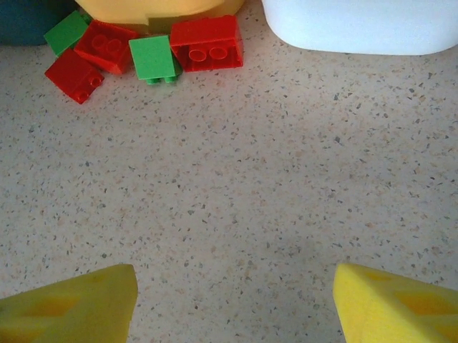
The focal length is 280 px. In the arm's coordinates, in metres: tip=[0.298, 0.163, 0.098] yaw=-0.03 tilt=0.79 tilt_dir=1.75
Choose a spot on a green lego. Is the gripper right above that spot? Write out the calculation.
Green lego: at (154, 61)
Where the gripper would land: (261, 270)
Offset right in the image ≈ -0.071 m
Offset up in the image ≈ 0.149 m
Image right, in the arm's axes = (cos(yaw), sin(yaw)) = (cos(-0.03), sin(-0.03)) = (1.000, -0.030)
Image up, in the arm's axes = (-sin(yaw), cos(yaw)) = (0.030, 1.000)
Move = offset right × image right + offset up × image up = -0.071 × (1.000, -0.030) + 0.149 × (0.030, 1.000) = (-0.067, 0.151) m
Target = tip + move = (0.298, 0.163) + (-0.067, 0.151) = (0.231, 0.314) m
Length of the move = √((-0.067)² + 0.151²) = 0.165 m
Lined up (within 0.02 m)? 0.165 ≥ 0.02, so no
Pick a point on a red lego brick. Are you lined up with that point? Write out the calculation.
Red lego brick: at (204, 44)
Where the gripper would land: (261, 270)
Offset right in the image ≈ -0.033 m
Offset up in the image ≈ 0.154 m
Image right, in the arm's axes = (cos(yaw), sin(yaw)) = (cos(-0.03), sin(-0.03)) = (1.000, -0.030)
Image up, in the arm's axes = (-sin(yaw), cos(yaw)) = (0.030, 1.000)
Move = offset right × image right + offset up × image up = -0.033 × (1.000, -0.030) + 0.154 × (0.030, 1.000) = (-0.028, 0.155) m
Target = tip + move = (0.298, 0.163) + (-0.028, 0.155) = (0.270, 0.318) m
Length of the move = √((-0.028)² + 0.155²) = 0.158 m
Lined up (within 0.02 m)? 0.158 ≥ 0.02, so no
